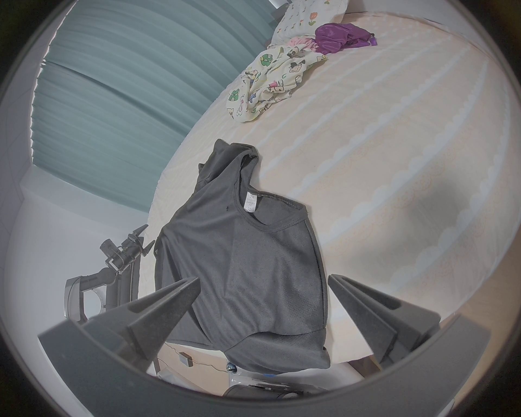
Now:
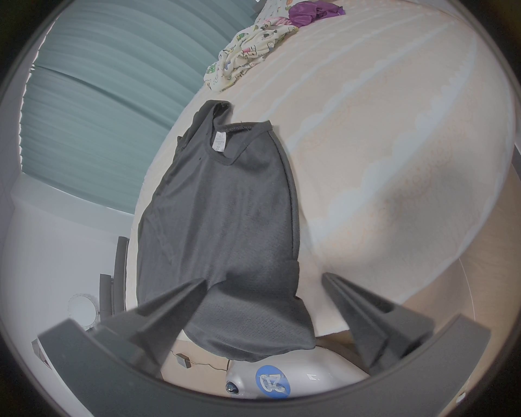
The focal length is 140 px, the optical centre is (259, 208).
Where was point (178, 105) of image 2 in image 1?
[194, 111]
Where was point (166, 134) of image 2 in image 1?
[181, 140]
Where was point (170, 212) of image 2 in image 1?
[196, 247]
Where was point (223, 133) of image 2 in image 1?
[254, 196]
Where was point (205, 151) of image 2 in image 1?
[233, 203]
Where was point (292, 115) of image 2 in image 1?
[320, 207]
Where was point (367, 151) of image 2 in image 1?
[369, 271]
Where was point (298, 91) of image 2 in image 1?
[329, 175]
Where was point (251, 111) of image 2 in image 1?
[280, 177]
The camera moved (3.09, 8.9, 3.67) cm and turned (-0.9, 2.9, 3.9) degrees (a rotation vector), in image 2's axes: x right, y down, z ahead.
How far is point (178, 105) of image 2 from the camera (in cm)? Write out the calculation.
Match in image 1: (194, 111)
Lens distortion: too large to triangulate
Estimated depth ≈ 113.0 cm
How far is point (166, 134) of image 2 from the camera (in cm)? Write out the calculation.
Match in image 1: (181, 140)
Lens distortion: too large to triangulate
Estimated depth ≈ 132.3 cm
